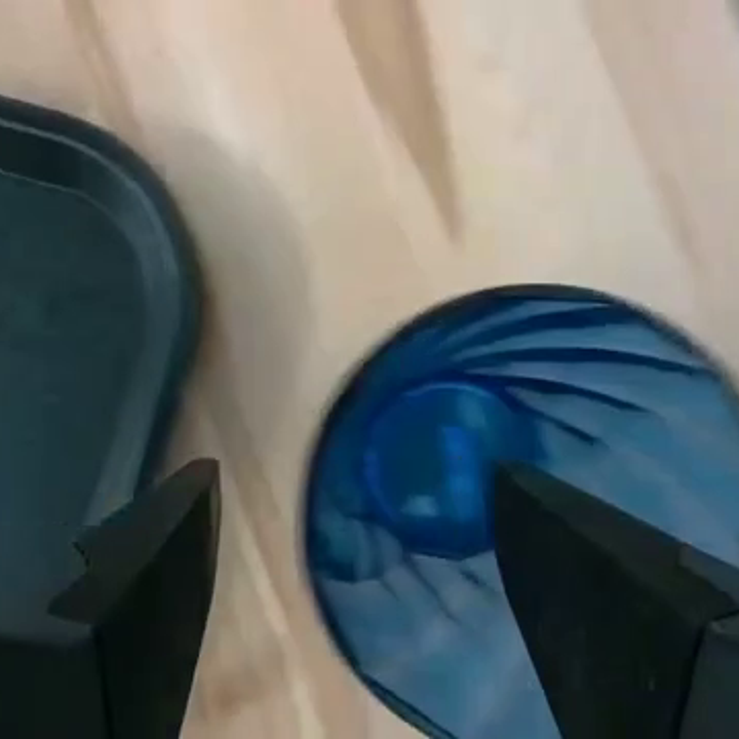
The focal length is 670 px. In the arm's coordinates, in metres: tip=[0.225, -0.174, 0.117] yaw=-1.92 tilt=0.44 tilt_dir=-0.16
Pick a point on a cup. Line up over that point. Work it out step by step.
Cup: pixel (432, 469)
Spot straight below the gripper: (363, 457)
Error right in the image ≈ 0.024 m
Error up in the image ≈ -0.004 m
Image right, in the arm's axes = (cos(yaw), sin(yaw)) = (cos(-1.92), sin(-1.92)) = (-0.342, -0.940)
Image up, in the arm's axes = (-sin(yaw), cos(yaw)) = (0.940, -0.342)
Move = error right × image right + error up × image up = 0.024 × (-0.342, -0.940) + (-0.004) × (0.940, -0.342) = (-0.012, -0.021) m
Target = tip + move = (0.225, -0.174) + (-0.012, -0.021) = (0.213, -0.195) m
Length of the move = √((-0.012)² + (-0.021)²) = 0.024 m
Already lined up (within 0.02 m)? 0.024 ≥ 0.02, so no
